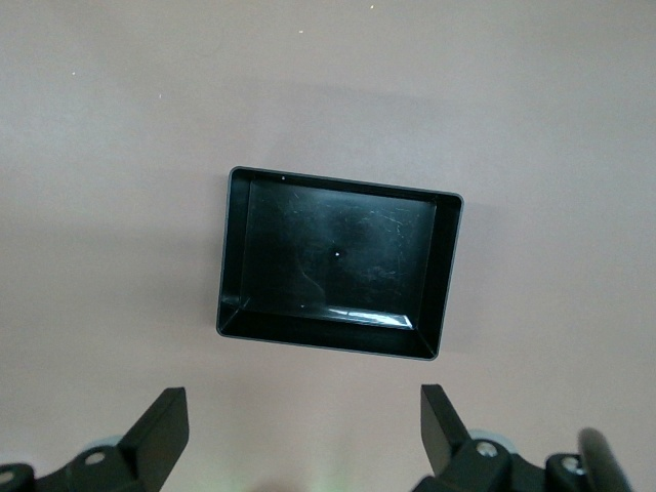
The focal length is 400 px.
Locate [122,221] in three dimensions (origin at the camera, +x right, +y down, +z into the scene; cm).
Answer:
(-34.2, -4.2, 64.9)

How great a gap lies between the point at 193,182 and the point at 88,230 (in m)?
0.194

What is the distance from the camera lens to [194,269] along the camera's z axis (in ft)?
2.163

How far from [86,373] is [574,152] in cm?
89.9

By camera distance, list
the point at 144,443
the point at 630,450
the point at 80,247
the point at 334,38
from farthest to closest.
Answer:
the point at 630,450, the point at 80,247, the point at 334,38, the point at 144,443

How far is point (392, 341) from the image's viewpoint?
610 millimetres

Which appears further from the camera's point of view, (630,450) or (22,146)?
(630,450)

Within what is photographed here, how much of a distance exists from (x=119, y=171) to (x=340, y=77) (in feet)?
1.264

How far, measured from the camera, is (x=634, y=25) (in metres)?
0.602

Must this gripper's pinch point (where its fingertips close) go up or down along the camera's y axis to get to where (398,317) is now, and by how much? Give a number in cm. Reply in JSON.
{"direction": "down", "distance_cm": 5.7}

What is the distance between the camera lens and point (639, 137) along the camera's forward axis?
62.6 cm

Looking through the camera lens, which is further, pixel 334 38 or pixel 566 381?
pixel 566 381

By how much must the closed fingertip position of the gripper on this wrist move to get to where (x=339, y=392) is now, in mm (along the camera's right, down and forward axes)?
(27, 191, 524)

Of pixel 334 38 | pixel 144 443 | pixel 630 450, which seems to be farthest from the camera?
pixel 630 450

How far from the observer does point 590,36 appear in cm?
60.5

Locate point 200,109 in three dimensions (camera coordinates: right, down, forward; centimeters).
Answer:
(-20.6, -21.9, 62.4)

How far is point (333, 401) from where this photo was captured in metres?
0.690

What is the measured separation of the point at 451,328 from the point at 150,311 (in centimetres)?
51.2

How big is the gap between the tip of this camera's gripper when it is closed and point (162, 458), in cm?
5.8

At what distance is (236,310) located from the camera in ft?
2.113

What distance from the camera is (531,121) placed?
62.4 cm

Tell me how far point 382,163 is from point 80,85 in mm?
493

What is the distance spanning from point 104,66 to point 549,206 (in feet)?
2.445

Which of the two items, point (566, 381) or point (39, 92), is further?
point (566, 381)

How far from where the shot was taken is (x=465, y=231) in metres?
0.650

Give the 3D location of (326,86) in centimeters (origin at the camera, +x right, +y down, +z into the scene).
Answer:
(-0.7, -25.2, 61.8)

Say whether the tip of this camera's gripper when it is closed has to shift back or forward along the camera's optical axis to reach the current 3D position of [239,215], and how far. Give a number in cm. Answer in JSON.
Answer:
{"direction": "forward", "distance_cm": 44.2}
